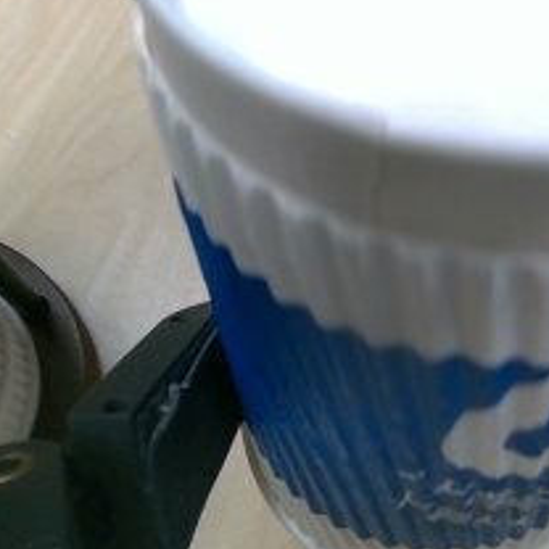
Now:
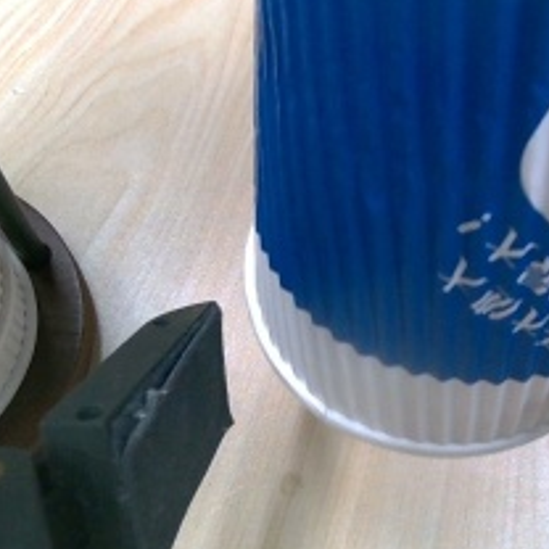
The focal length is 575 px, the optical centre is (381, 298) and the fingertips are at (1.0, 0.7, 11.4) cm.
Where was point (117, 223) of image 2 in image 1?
[114, 266]
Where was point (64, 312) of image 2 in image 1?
[66, 365]
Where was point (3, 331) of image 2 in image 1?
[6, 393]
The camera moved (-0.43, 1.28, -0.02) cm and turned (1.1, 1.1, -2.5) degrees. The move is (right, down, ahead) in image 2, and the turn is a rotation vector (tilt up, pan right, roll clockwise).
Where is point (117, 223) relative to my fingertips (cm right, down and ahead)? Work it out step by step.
Match in image 1: (114, 266)
Lens distortion: small
Corrected for the turn = (114, 266) rotated by (-1.1, -1.1, 2.5) degrees = (102, 265)
Shift in y = 265 - 223 = 42 px
Pixels from centre = 265 - 298 = -33 px
Depth = (focal length * move down - pixels from centre * move ahead) / shift = (575 * 1.28 - (-33) * (-0.02)) / 42 = (736 - 0.66) / 42 = 735.34 / 42 = 17.5 cm
Right of the camera = (x - centre x) * depth / focal length = (117 - 381) * 17.5 / 575 = -8.0 cm
Down from the camera = (y - centre y) * depth / focal length = (223 - 298) * 17.5 / 575 = -2.3 cm
Offset = (right, down, depth) - fingertips = (-8.0, -2.3, 17.5) - (1.0, 0.7, 11.4) = (-9.0, -3.0, 6.1) cm
Is that point where the fingertips would close? no
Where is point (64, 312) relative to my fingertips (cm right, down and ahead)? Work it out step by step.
Match in image 1: (66, 365)
Lens distortion: small
Corrected for the turn = (66, 365) rotated by (-1.1, -1.1, 2.5) degrees = (48, 363)
Shift in y = 363 - 312 = 51 px
Pixels from centre = 363 - 298 = 65 px
Depth = (focal length * move down - pixels from centre * move ahead) / shift = (575 * 1.28 - 65 * (-0.02)) / 51 = (736 - (-1.3)) / 51 = 737.3 / 51 = 14.5 cm
Right of the camera = (x - centre x) * depth / focal length = (64 - 381) * 14.5 / 575 = -8.0 cm
Down from the camera = (y - centre y) * depth / focal length = (312 - 298) * 14.5 / 575 = 0.4 cm
Offset = (right, down, depth) - fingertips = (-8.0, 0.4, 14.5) - (1.0, 0.7, 11.4) = (-9.0, -0.3, 3.1) cm
Is that point where the fingertips would close? no
